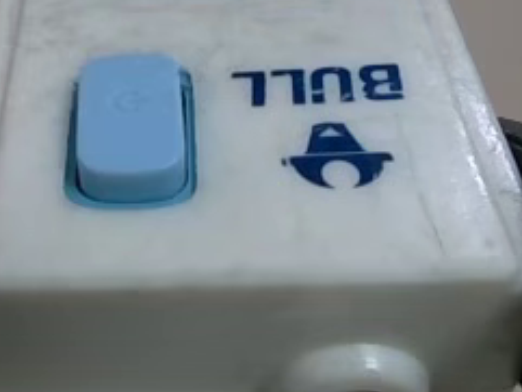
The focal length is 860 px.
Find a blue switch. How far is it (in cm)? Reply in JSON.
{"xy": [131, 94], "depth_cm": 8.7}
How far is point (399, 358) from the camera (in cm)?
8.0
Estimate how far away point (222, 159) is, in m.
0.085
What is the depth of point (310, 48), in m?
0.096
